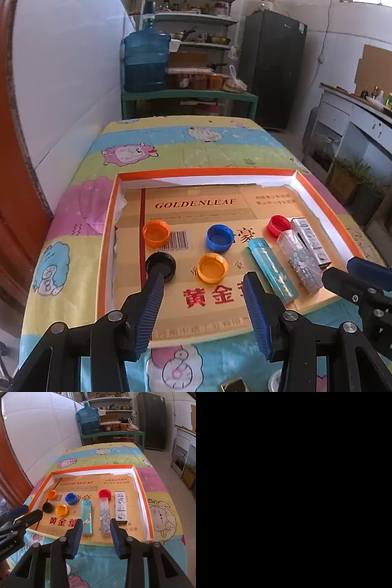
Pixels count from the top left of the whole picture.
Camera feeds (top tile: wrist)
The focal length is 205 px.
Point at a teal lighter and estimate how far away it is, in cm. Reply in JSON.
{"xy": [270, 268], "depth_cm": 20.4}
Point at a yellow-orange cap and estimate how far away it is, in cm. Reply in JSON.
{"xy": [212, 267], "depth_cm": 20.8}
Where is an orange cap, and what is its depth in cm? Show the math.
Location: (156, 232)
Endpoints: (143, 236), (170, 230)
Size in pixels = √((170 − 143)² + (236 − 230)²) = 28 px
Physical size ≈ 3.2 cm
Distance from the camera = focal length × physical size / size in pixels = 205 × 3.2 / 28 = 23.4 cm
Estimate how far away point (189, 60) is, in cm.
95.0
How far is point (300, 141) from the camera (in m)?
2.068
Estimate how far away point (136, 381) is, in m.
0.125
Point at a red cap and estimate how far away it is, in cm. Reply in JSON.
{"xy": [279, 226], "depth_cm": 26.1}
